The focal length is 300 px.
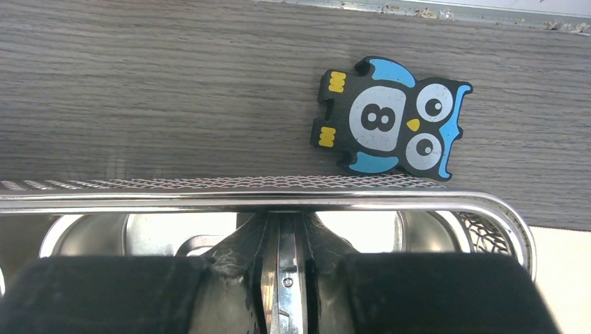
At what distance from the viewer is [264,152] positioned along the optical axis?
0.156 metres

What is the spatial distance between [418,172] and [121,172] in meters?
0.148

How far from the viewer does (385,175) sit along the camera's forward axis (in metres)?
0.143

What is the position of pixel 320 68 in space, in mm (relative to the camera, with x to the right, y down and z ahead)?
(15, -52, 152)

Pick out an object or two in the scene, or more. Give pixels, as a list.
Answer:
- slim steel instrument (285, 309)

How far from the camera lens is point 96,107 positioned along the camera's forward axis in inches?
5.86

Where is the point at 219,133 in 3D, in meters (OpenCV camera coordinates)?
(-0.037, -0.019, 0.154)

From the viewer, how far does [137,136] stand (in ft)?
0.499

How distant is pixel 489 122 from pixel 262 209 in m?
0.140

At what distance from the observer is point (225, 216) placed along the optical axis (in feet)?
0.497

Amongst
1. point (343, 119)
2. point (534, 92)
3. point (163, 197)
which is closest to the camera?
point (163, 197)

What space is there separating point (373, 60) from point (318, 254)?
0.315 ft

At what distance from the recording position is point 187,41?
0.147 m

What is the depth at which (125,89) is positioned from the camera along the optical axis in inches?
5.85

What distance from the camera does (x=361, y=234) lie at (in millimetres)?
157

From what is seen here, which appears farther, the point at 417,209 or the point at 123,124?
the point at 123,124

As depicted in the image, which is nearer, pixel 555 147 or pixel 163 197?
pixel 163 197

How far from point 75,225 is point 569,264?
25.3 cm
